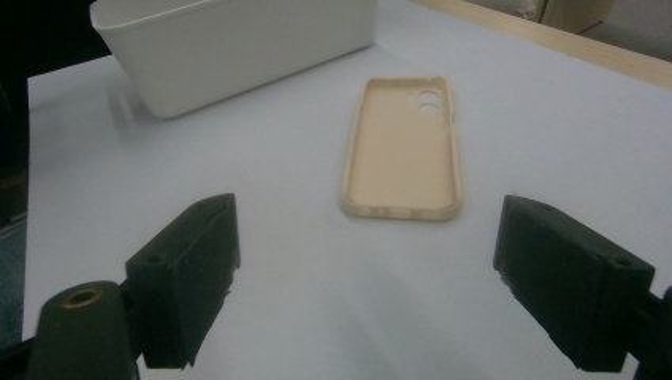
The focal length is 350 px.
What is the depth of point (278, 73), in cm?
36.1
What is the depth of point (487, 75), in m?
0.338
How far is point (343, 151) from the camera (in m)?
0.282
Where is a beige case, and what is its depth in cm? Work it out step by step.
Location: (401, 184)
Endpoints: (351, 148), (455, 148)
Size in pixels = 455 - 351 = 104 px
True size: about 8.1 cm
Distance from the camera = focal length * true size / size in pixels = 350 * 8.1 / 104 = 27.3 cm
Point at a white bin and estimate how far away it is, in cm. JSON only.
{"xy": [197, 49], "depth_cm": 30.7}
